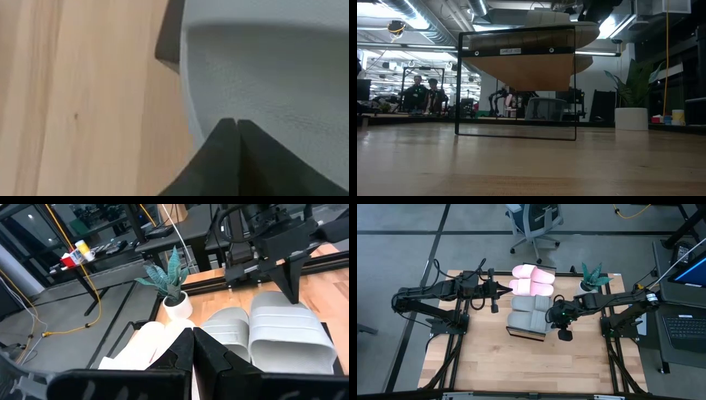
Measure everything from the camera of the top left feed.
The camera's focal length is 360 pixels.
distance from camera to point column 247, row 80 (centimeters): 11.3
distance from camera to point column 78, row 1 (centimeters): 35.4
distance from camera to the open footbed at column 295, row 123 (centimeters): 10.9
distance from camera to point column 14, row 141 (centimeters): 35.5
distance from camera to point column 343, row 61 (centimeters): 10.2
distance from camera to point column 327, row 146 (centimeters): 10.6
